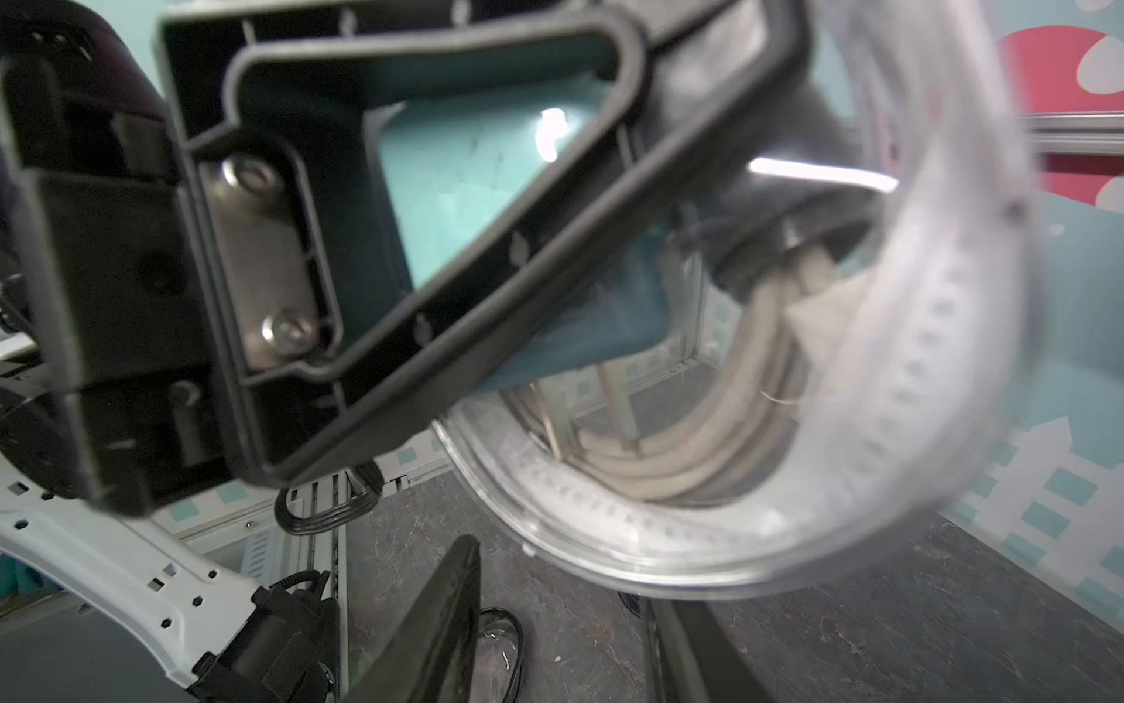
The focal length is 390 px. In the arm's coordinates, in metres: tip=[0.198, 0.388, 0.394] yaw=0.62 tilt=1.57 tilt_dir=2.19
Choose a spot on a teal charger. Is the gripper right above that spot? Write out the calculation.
Teal charger: at (462, 181)
Where the gripper would land: (555, 564)
Gap right in the picture ≈ -0.007 m
Gap up in the picture ≈ -0.005 m (measured parallel to the ground, though from here the point appears above the landing spot)
Picture right, in the arm's axes = (cos(yaw), sin(yaw)) = (cos(0.62), sin(0.62)) = (0.814, 0.581)
Picture up, in the arm's axes = (-sin(yaw), cos(yaw)) = (-0.581, 0.814)
Move = gap right × picture right + gap up × picture up = -0.007 × (0.814, 0.581) + (-0.005) × (-0.581, 0.814) = (-0.003, -0.008) m
Target = tip + move = (0.198, 0.388) + (-0.003, -0.008) = (0.195, 0.380) m
Distance to move = √((-0.003)² + (-0.008)²) = 0.009 m
Lined up (within 0.02 m)? 0.009 < 0.02, so yes
